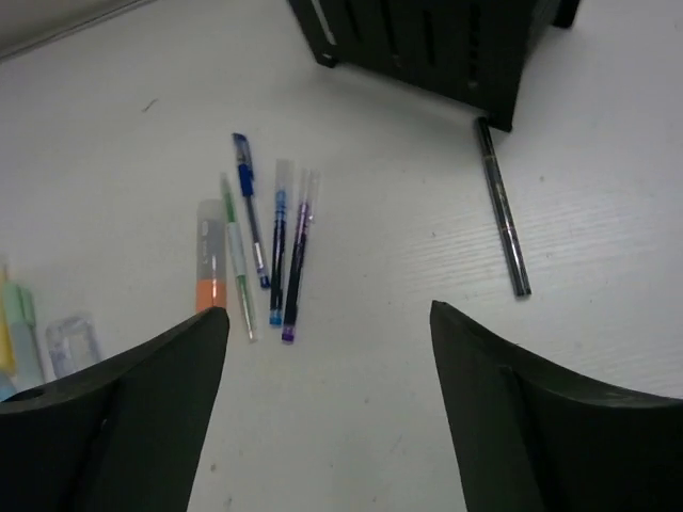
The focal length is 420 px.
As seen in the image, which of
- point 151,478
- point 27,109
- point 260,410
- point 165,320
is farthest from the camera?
point 27,109

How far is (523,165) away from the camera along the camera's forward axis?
1.020 ft

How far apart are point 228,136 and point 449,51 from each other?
0.215 m

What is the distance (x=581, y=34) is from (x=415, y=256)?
21.8cm

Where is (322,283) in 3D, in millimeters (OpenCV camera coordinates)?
(-16, 19, 329)

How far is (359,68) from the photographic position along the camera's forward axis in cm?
37.3

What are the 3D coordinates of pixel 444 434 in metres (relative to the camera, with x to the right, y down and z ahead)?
(0.066, 0.116, 0.277)

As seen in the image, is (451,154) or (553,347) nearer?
(553,347)

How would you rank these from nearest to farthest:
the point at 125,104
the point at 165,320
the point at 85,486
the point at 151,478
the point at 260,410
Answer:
the point at 85,486 < the point at 151,478 < the point at 260,410 < the point at 165,320 < the point at 125,104

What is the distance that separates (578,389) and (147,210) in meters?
0.400

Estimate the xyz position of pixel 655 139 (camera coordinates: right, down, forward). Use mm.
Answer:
(218, -84, 291)

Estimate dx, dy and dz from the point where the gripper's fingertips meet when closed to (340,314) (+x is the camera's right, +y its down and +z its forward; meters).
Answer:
(0.003, 0.022, 0.169)

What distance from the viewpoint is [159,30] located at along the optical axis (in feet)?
1.523

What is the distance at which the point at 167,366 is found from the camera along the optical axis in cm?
9.8

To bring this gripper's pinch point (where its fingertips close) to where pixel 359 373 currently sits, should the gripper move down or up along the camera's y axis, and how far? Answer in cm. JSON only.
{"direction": "down", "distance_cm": 6.3}

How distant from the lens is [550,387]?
2.92 inches

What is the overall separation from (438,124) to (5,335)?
16.88 inches

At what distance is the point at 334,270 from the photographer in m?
0.329

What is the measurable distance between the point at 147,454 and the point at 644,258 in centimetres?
30.5

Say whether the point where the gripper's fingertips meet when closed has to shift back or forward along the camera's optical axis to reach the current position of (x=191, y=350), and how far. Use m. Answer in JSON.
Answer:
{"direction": "back", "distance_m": 0.035}

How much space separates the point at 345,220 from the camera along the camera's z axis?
338 mm

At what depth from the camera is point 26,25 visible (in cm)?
53.9

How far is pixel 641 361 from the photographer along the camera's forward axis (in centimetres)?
25.8

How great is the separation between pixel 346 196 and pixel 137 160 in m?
0.226

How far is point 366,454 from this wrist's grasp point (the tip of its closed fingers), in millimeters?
180

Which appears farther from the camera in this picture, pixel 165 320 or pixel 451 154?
pixel 165 320

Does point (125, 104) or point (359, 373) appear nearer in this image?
point (359, 373)
